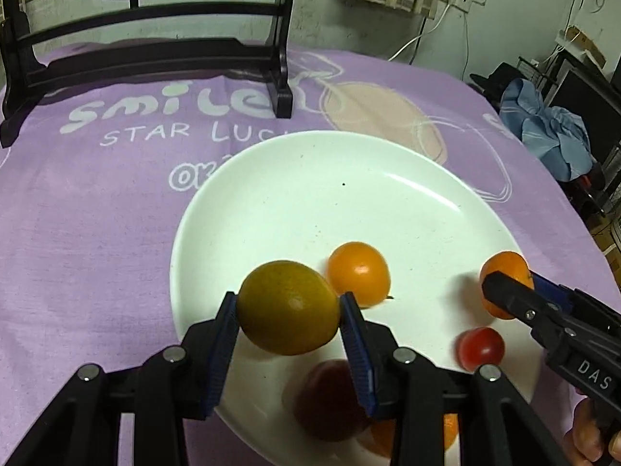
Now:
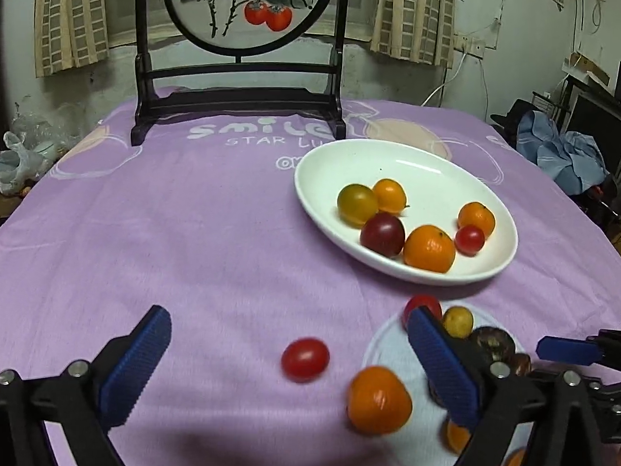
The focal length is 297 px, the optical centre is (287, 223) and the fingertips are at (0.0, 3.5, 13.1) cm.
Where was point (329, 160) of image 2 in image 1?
[258, 172]
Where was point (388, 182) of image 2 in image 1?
[360, 257]
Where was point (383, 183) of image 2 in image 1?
[349, 259]
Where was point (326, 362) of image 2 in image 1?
out of view
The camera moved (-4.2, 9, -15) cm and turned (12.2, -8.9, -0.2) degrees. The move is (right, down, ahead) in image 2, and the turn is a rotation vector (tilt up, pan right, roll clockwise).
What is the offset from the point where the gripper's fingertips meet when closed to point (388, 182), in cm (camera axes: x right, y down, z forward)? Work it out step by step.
Match in image 1: (360, 257)
Lens distortion: small
Without the rotation = (360, 257) rotated by (-12.2, 8.9, 0.2) degrees = (416, 328)
Parallax in y = 328 - 182 = 146 px
Pixels from centre = 328 - 223 = 105 px
Depth = (focal length · move down - pixels from centre · move ahead) / parallax = (297 · 9 - 105 · (-15)) / 146 = (2673 - (-1575)) / 146 = 4248 / 146 = 29.1 cm
Right of the camera ≈ 10.4 cm
Down from the camera ≈ -4.2 cm
Offset = (right, down, depth) - fingertips = (10.4, -4.2, 29.1) - (0.0, 3.5, 13.1) = (10.4, -7.7, 16.0) cm
Is that point where the fingertips would close? no
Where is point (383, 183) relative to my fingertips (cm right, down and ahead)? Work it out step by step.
Match in image 1: (349, 259)
Lens distortion: small
Without the rotation = (349, 259) rotated by (-12.2, 8.9, 0.2) degrees = (404, 330)
Parallax in y = 330 - 183 = 147 px
Pixels from centre = 330 - 223 = 107 px
Depth = (focal length · move down - pixels from centre · move ahead) / parallax = (297 · 9 - 107 · (-15)) / 147 = (2673 - (-1605)) / 147 = 4278 / 147 = 29.1 cm
Right of the camera ≈ 9.7 cm
Down from the camera ≈ -4.0 cm
Offset = (right, down, depth) - fingertips = (9.7, -4.0, 29.1) - (0.0, 3.5, 13.1) = (9.7, -7.5, 16.0) cm
Is that point where the fingertips would close? no
